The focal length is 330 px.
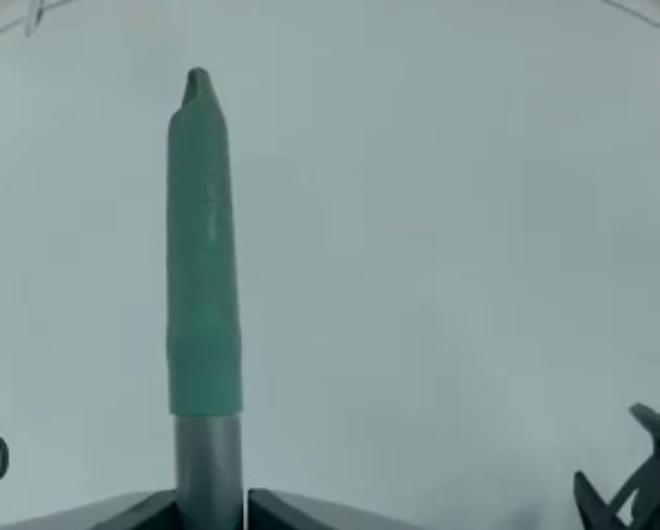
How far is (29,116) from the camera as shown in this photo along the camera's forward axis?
21.51 inches

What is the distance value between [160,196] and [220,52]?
353 mm

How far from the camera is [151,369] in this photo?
47.0 centimetres

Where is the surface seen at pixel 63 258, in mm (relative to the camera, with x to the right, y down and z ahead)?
(-474, -31, 486)

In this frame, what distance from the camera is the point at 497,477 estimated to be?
1.707 ft

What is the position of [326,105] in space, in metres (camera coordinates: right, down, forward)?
(0.005, -0.300, 0.639)

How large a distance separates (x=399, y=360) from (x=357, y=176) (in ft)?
1.031

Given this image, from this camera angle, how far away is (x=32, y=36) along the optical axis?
608 millimetres

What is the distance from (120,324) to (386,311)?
44.3cm

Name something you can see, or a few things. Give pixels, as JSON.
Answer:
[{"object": "green grip", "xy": [198, 249]}]

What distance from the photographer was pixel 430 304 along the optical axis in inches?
22.36

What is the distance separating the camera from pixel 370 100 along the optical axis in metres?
0.656

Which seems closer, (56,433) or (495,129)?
(56,433)

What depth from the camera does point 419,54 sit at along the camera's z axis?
0.712 meters

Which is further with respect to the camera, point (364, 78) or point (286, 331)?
point (364, 78)

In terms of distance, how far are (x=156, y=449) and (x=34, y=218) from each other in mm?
509

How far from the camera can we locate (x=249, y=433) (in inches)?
18.63
